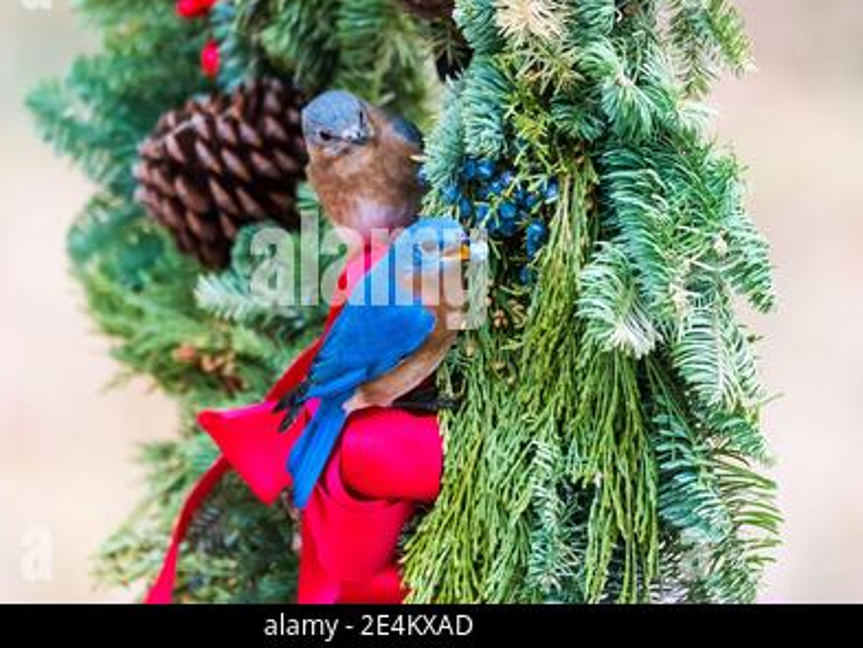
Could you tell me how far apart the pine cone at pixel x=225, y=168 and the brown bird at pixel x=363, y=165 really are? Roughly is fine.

about 21 cm

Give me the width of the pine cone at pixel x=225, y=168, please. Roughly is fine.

about 9 cm

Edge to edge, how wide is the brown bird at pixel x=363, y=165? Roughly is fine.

about 7 cm

